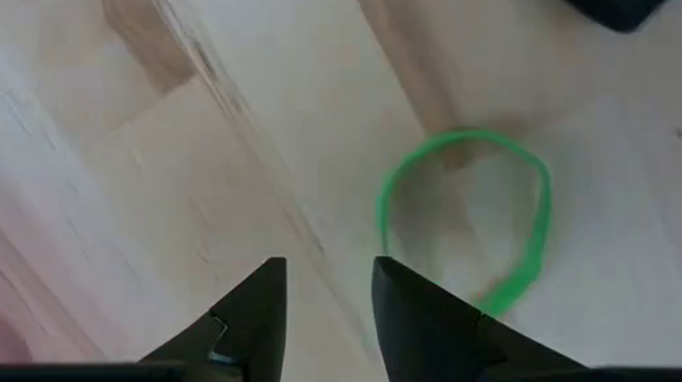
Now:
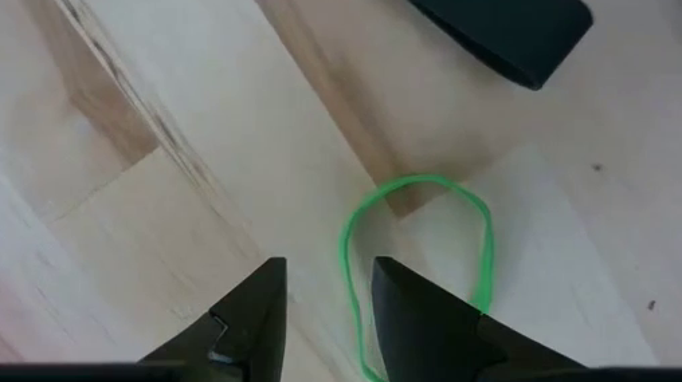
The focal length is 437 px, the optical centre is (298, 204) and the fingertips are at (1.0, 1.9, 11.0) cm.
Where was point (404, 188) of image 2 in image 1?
[457, 142]
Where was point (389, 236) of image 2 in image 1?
[435, 193]
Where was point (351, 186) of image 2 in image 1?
[399, 137]
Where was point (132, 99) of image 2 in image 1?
[170, 21]
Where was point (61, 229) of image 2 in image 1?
[90, 157]
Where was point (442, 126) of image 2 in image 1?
[507, 74]
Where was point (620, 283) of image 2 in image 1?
out of view
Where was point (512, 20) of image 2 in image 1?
out of view
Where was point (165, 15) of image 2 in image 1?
out of view
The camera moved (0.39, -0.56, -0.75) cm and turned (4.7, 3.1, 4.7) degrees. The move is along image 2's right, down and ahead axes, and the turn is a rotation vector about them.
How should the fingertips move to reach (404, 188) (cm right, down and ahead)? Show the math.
Match in image 1: (457, 142)
Lens distortion: small
With the camera's turn undone = (457, 142) rotated by (-4.7, -3.1, -4.7) degrees = (425, 167)
Shift in x = 425 - 404 = 21 px
Pixels from centre = 425 - 298 = 127 px
Depth = (focal length * move right - pixels from centre * move ahead) / shift = (437 * 0.39 - 127 * (-0.75)) / 21 = (170.43 - (-95.25)) / 21 = 265.68 / 21 = 12.7 cm
Right of the camera = (x - centre x) * depth / focal length = (404 - 298) * 12.7 / 437 = 3.1 cm
Down from the camera = (y - centre y) * depth / focal length = (188 - 204) * 12.7 / 437 = -0.5 cm
Offset = (right, down, depth) - fingertips = (3.1, -0.5, 12.7) - (1.0, 1.9, 11.0) = (2.1, -2.4, 1.7) cm
Between the fingers? no
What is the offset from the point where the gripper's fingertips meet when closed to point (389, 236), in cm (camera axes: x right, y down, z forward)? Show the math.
Match in image 1: (435, 193)
Lens distortion: small
With the camera's turn undone = (435, 193) rotated by (-4.7, -3.1, -4.7) degrees = (410, 219)
Shift in x = 410 - 389 = 21 px
Pixels from centre = 410 - 298 = 112 px
Depth = (focal length * move right - pixels from centre * move ahead) / shift = (437 * 0.39 - 112 * (-0.75)) / 21 = (170.43 - (-84)) / 21 = 254.43 / 21 = 12.1 cm
Right of the camera = (x - centre x) * depth / focal length = (389 - 298) * 12.1 / 437 = 2.5 cm
Down from the camera = (y - centre y) * depth / focal length = (236 - 204) * 12.1 / 437 = 0.9 cm
Offset = (right, down, depth) - fingertips = (2.5, 0.9, 12.1) - (1.0, 1.9, 11.0) = (1.5, -1.0, 1.1) cm
Between the fingers? maybe
